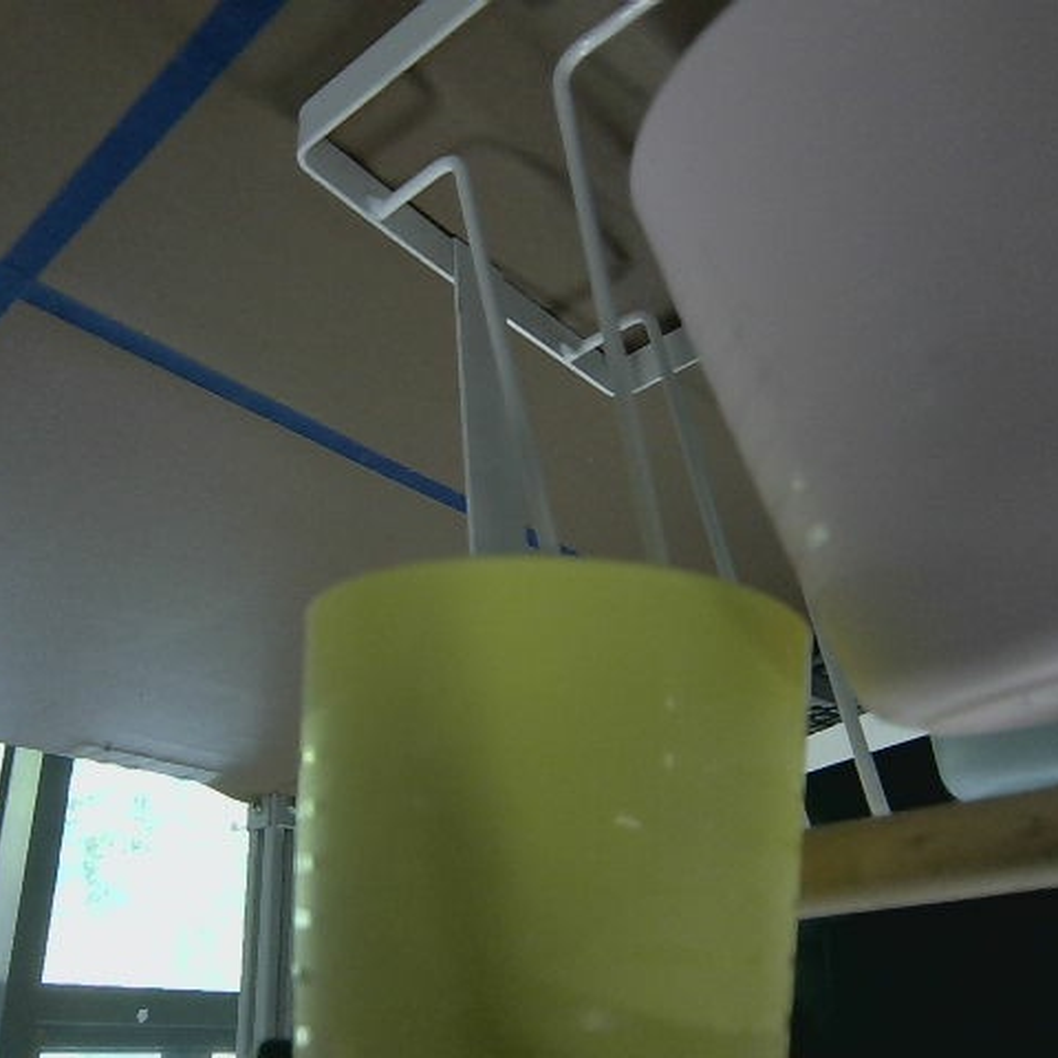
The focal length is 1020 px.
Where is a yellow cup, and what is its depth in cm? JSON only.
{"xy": [549, 803], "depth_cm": 8.3}
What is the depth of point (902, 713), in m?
0.115
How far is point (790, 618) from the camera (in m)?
0.101
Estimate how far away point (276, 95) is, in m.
0.230
